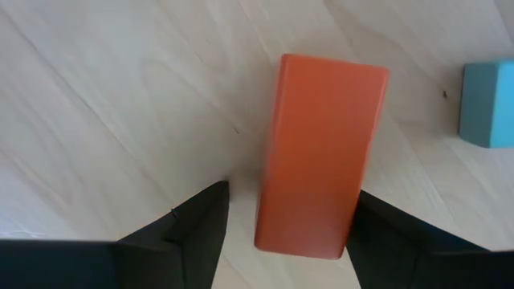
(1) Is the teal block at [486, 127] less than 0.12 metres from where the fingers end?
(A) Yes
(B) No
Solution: (A)
